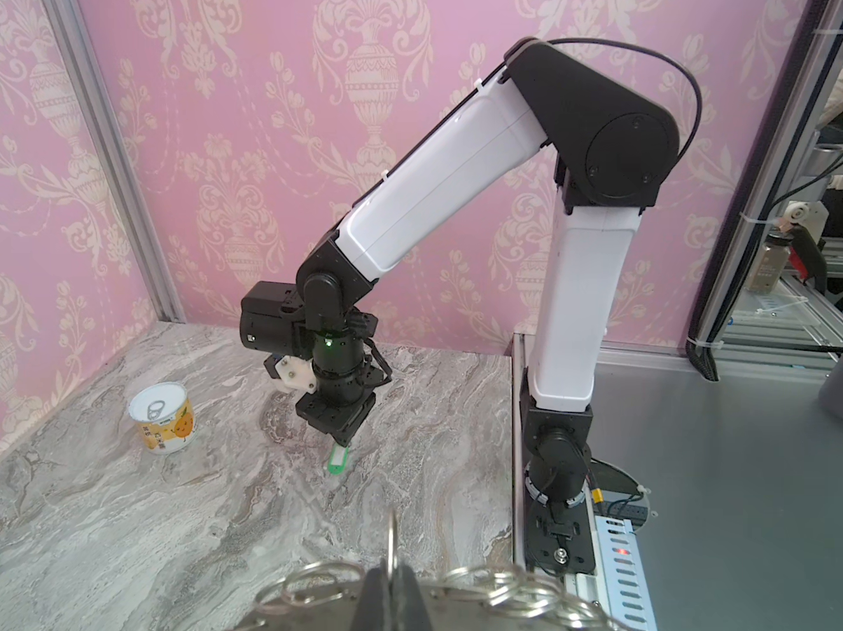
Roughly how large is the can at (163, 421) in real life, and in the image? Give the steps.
Physical span ~ 9.2 cm
Edges: (151, 385), (173, 450)
Span in the image = sqrt((173 - 151)**2 + (450 - 385)**2) = 69 px
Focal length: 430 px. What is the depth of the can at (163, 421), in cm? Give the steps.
Depth = focal length * physical span / span in the image = 430 * 9.2 / 69 = 57.3 cm
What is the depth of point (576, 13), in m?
0.534
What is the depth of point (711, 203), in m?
0.610
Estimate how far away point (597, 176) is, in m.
0.292
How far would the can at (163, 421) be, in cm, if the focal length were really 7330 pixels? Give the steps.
Depth = focal length * physical span / span in the image = 7330 * 9.2 / 69 = 977.3 cm
